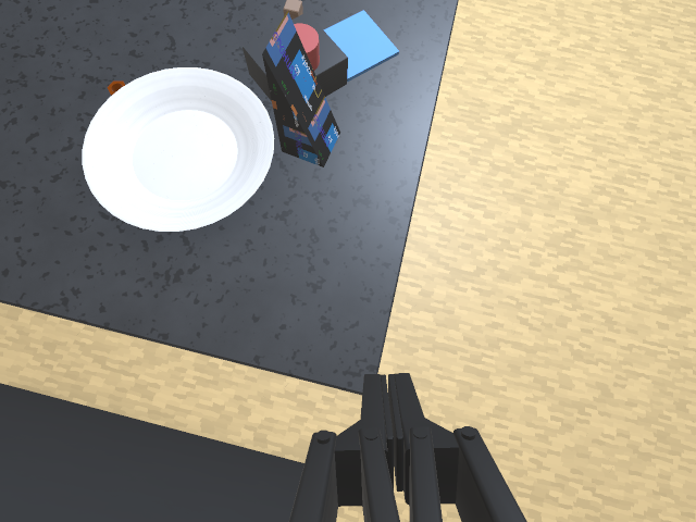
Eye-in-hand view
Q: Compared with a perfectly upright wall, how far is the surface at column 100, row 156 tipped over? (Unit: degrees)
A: 62 degrees
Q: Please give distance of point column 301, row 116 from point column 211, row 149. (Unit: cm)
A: 12.5 centimetres
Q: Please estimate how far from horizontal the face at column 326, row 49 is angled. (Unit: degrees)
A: 0 degrees
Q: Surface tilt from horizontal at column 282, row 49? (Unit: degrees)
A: 70 degrees
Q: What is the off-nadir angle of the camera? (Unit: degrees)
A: 18 degrees
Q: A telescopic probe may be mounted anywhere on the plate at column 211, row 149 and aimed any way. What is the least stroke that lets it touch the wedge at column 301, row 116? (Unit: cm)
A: 0.6 centimetres
